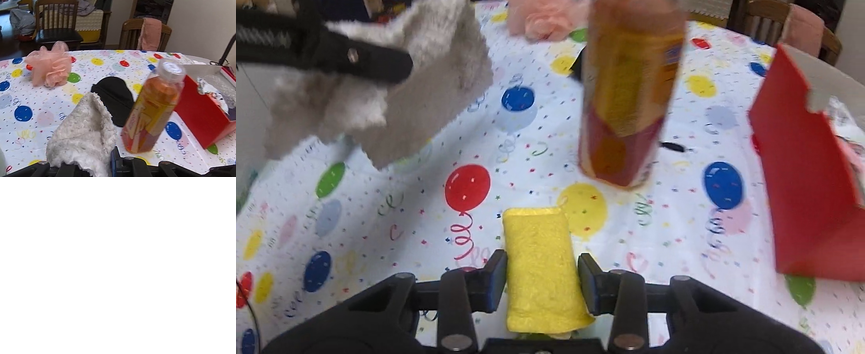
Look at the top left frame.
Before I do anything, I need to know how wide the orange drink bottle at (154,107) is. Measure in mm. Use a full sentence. From the image, the width of the orange drink bottle at (154,107) is estimated at 60mm.
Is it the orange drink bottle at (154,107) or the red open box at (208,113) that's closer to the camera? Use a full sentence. In the comparison between the orange drink bottle at (154,107) and the red open box at (208,113), the closer to the camera is the orange drink bottle.
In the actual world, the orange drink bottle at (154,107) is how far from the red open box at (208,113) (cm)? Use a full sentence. As the crow flies, the orange drink bottle at (154,107) to the red open box at (208,113) is 18.8cm.
